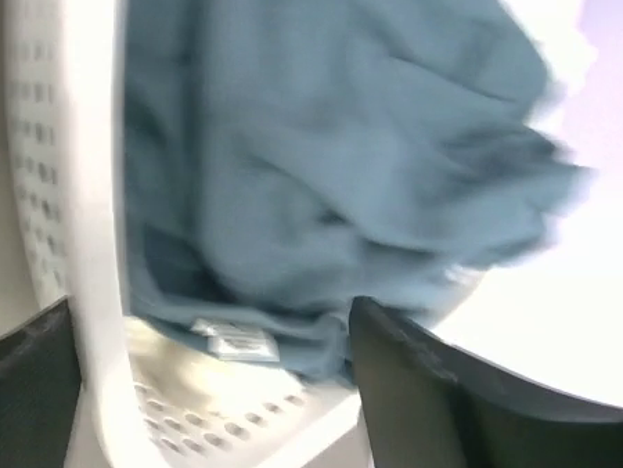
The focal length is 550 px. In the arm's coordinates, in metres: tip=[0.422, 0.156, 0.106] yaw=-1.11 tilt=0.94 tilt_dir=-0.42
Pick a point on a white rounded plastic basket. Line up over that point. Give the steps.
White rounded plastic basket: at (202, 434)
Spot straight below the gripper: (49, 234)
Offset right in the image ≈ 0.022 m
Offset up in the image ≈ -0.072 m
Image right, in the arm's axes = (cos(yaw), sin(yaw)) = (cos(-1.11), sin(-1.11)) = (0.445, -0.896)
Image up, in the arm's axes = (-sin(yaw), cos(yaw)) = (0.896, 0.445)
Move = offset right · image right + offset up · image up = 0.022 · (0.445, -0.896) + (-0.072) · (0.896, 0.445) = (-0.055, -0.052) m
Goal = tip + move = (0.422, 0.156) + (-0.055, -0.052) = (0.367, 0.104) m
Length of the move = √((-0.055)² + (-0.052)²) = 0.076 m
Already lined up (within 0.02 m)? 0.076 ≥ 0.02, so no
